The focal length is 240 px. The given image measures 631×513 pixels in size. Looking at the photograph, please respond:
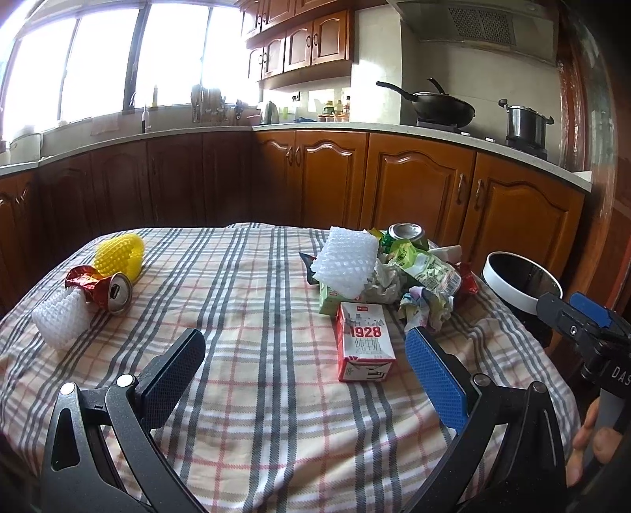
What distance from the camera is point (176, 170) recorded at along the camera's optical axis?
4.091 feet

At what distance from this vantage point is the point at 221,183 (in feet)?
4.871

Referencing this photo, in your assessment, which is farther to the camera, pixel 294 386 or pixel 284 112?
pixel 284 112

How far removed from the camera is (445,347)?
223 mm

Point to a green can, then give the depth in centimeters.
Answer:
[406,235], 33.3 centimeters

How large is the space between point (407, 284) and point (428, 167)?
2.238ft

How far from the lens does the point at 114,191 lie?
1021mm

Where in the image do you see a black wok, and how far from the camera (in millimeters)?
(442, 105), 762 millimeters

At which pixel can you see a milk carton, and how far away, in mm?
(365,341), 210 mm

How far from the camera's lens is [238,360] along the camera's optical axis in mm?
211

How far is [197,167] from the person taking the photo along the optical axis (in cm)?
133.3

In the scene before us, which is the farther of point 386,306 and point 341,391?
point 386,306

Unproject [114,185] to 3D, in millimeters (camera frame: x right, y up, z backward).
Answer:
(-1052, 412, -1012)

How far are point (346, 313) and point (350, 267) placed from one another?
1.97 inches

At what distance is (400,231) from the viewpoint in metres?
0.345

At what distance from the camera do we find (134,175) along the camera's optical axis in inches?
42.47

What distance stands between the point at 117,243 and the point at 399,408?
0.411 metres

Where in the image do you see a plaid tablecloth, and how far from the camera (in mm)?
[256,316], 276 mm

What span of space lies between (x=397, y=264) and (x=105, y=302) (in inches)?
15.02

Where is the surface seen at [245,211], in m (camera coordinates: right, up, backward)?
(-0.416, 0.343, -1.690)

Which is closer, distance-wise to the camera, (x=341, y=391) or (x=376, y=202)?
(x=341, y=391)

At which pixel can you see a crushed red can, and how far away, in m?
[109,292], 0.217 m
